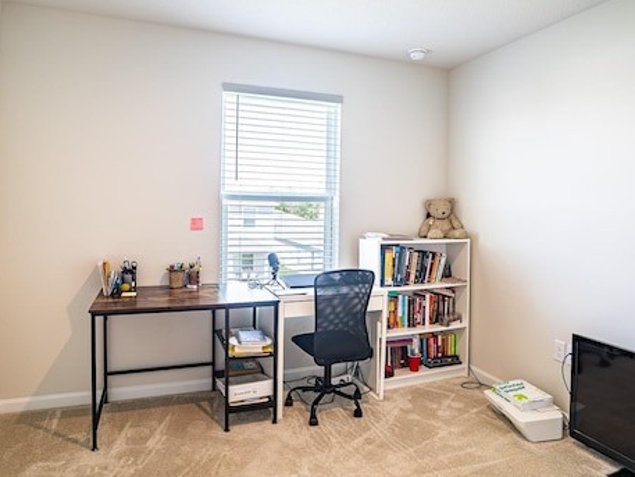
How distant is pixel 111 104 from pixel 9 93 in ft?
1.96

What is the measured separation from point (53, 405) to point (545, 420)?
3187mm

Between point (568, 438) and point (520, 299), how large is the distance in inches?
36.8

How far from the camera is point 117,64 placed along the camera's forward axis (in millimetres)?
2885

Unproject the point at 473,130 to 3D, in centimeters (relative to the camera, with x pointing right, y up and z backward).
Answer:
(135, 95, -357)

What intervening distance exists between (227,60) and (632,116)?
8.83 ft

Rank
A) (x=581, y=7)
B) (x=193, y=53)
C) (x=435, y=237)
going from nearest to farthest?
(x=581, y=7), (x=193, y=53), (x=435, y=237)

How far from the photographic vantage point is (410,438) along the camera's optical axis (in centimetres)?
262

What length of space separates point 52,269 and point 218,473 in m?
1.73

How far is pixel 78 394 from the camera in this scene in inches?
117

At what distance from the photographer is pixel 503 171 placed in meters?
3.27

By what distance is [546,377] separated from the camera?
2955 millimetres

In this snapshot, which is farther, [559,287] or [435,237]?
[435,237]

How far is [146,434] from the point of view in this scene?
2610 millimetres

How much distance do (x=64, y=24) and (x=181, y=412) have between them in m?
2.71

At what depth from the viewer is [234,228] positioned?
10.7 feet

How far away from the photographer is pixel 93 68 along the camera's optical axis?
284 centimetres

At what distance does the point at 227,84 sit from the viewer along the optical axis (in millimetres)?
3125

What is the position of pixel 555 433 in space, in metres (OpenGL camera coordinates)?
(1.47, -1.19, -2.63)

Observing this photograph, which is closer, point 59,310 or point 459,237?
point 59,310

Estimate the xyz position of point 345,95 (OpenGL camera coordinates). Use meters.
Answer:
(0.24, 1.21, -3.47)

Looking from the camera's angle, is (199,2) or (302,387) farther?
(302,387)

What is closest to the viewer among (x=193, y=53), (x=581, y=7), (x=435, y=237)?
(x=581, y=7)
